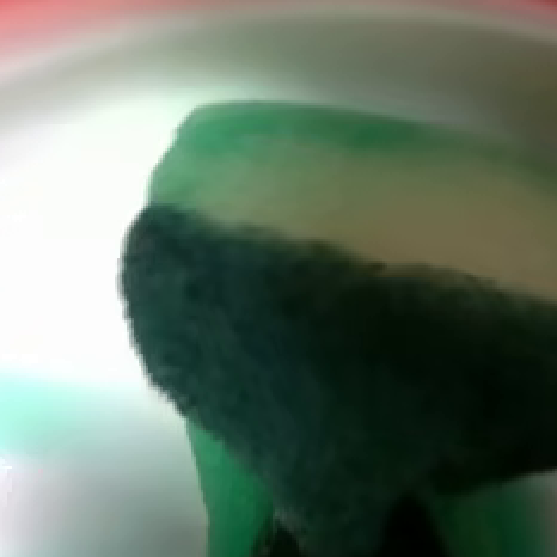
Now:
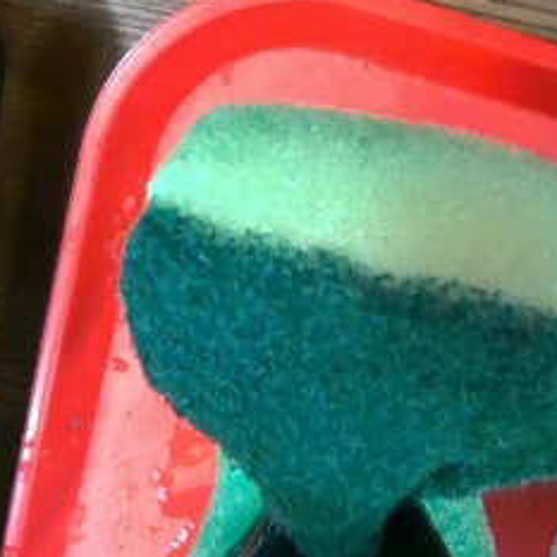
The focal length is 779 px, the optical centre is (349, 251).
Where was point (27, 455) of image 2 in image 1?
out of view
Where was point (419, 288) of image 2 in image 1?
moved
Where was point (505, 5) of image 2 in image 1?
out of view
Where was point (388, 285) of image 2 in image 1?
moved
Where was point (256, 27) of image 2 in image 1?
out of view
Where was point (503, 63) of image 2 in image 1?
out of view
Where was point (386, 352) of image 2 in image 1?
moved
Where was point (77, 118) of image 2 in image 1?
out of view
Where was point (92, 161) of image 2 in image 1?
out of view
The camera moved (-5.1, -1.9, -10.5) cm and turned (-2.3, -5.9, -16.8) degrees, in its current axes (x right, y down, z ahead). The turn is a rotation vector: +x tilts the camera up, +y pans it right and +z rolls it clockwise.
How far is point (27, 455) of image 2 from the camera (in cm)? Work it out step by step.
Match in image 1: out of view, so can't triangulate
Depth: about 18.3 cm
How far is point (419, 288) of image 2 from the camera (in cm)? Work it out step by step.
Match in image 1: it moved, so can't triangulate
Depth: about 6.8 cm
